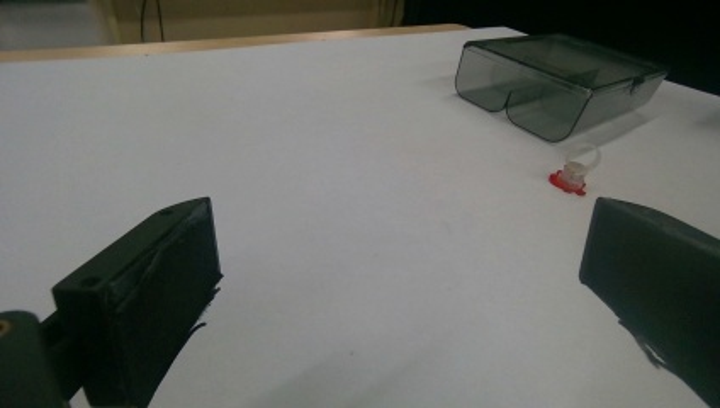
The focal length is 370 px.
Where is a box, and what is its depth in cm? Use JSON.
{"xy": [561, 80], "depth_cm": 28.4}
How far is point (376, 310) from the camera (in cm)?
15.6
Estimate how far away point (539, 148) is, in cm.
29.6
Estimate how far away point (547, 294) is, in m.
0.175
